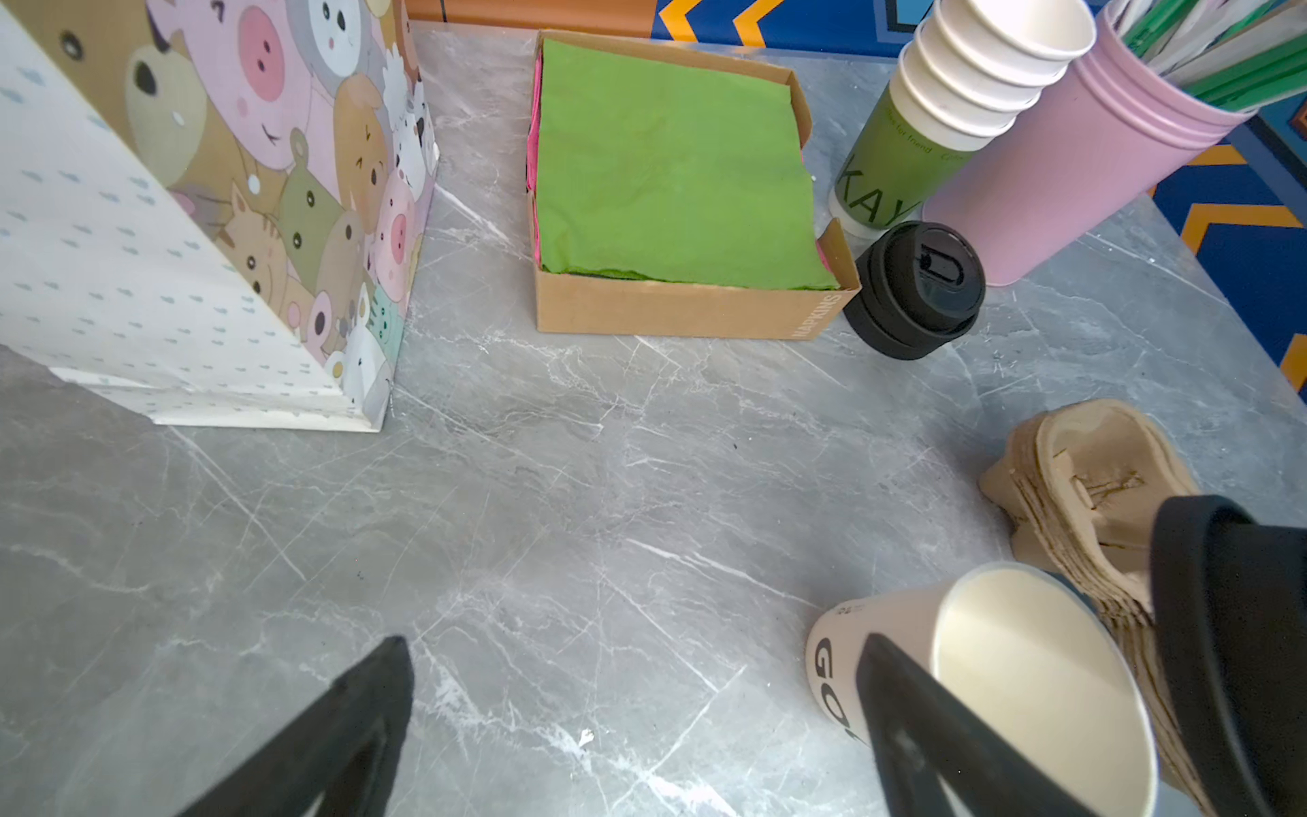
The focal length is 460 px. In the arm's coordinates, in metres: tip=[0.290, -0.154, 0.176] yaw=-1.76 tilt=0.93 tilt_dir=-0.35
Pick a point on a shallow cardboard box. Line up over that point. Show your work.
Shallow cardboard box: at (583, 304)
Going straight down, the gripper lands at: (574, 645)
Error right in the image ≈ -0.007 m
Error up in the image ≈ 0.174 m
Image right, in the arm's axes = (cos(yaw), sin(yaw)) = (cos(-1.76), sin(-1.76)) = (-0.188, -0.982)
Image up, in the arm's axes = (-sin(yaw), cos(yaw)) = (0.982, -0.188)
Move = error right × image right + error up × image up = -0.007 × (-0.188, -0.982) + 0.174 × (0.982, -0.188) = (0.172, -0.026) m
Goal = tip + move = (0.290, -0.154) + (0.172, -0.026) = (0.462, -0.180) m
Distance to move = √(0.172² + (-0.026)²) = 0.174 m
Lined up to begin with (within 0.02 m)? 0.174 ≥ 0.02, so no
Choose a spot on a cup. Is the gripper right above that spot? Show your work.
Cup: at (1001, 634)
Going straight down, the gripper lands at: (574, 645)
Error right in the image ≈ 0.189 m
Error up in the image ≈ 0.004 m
Image right, in the arm's axes = (cos(yaw), sin(yaw)) = (cos(-1.76), sin(-1.76)) = (-0.188, -0.982)
Image up, in the arm's axes = (-sin(yaw), cos(yaw)) = (0.982, -0.188)
Move = error right × image right + error up × image up = 0.189 × (-0.188, -0.982) + 0.004 × (0.982, -0.188) = (-0.032, -0.186) m
Goal = tip + move = (0.290, -0.154) + (-0.032, -0.186) = (0.258, -0.340) m
Distance to move = √((-0.032)² + (-0.186)²) = 0.189 m
Lined up (within 0.02 m)? 0.189 ≥ 0.02, so no
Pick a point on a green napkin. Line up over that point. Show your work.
Green napkin: at (674, 182)
Going straight down, the gripper lands at: (574, 645)
Error right in the image ≈ 0.048 m
Error up in the image ≈ 0.264 m
Image right, in the arm's axes = (cos(yaw), sin(yaw)) = (cos(-1.76), sin(-1.76)) = (-0.188, -0.982)
Image up, in the arm's axes = (-sin(yaw), cos(yaw)) = (0.982, -0.188)
Move = error right × image right + error up × image up = 0.048 × (-0.188, -0.982) + 0.264 × (0.982, -0.188) = (0.250, -0.097) m
Goal = tip + move = (0.290, -0.154) + (0.250, -0.097) = (0.540, -0.251) m
Distance to move = √(0.250² + (-0.097)²) = 0.268 m
Lined up to begin with (within 0.02 m)? 0.268 ≥ 0.02, so no
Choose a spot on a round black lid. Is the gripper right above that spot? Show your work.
Round black lid: at (932, 265)
Going straight down, the gripper lands at: (574, 645)
Error right in the image ≈ 0.233 m
Error up in the image ≈ 0.223 m
Image right, in the arm's axes = (cos(yaw), sin(yaw)) = (cos(-1.76), sin(-1.76)) = (-0.188, -0.982)
Image up, in the arm's axes = (-sin(yaw), cos(yaw)) = (0.982, -0.188)
Move = error right × image right + error up × image up = 0.233 × (-0.188, -0.982) + 0.223 × (0.982, -0.188) = (0.175, -0.271) m
Goal = tip + move = (0.290, -0.154) + (0.175, -0.271) = (0.465, -0.425) m
Distance to move = √(0.175² + (-0.271)²) = 0.323 m
Lined up (within 0.02 m)? 0.323 ≥ 0.02, so no
